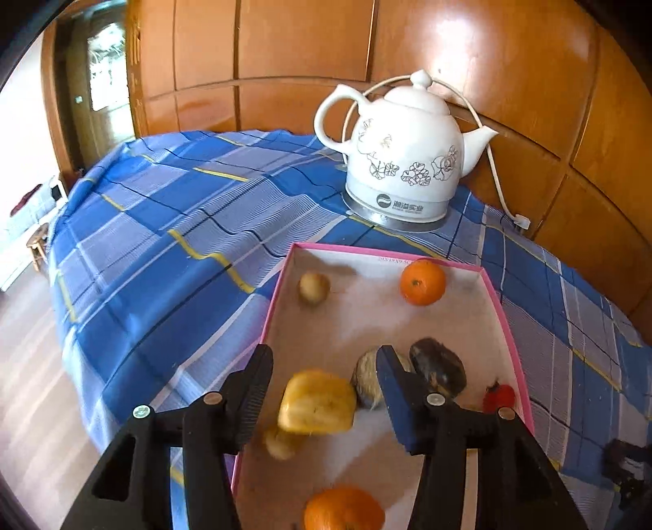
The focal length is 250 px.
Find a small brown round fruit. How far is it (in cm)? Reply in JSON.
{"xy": [313, 288], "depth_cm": 19.0}
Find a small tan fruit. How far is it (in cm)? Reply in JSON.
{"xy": [280, 442], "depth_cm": 11.2}
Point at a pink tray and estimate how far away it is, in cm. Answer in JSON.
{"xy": [502, 324], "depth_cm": 16.7}
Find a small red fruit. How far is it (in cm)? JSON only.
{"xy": [498, 397], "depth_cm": 13.1}
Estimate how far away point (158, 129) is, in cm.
77.8
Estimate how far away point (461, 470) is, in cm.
4.3
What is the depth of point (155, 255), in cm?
21.8
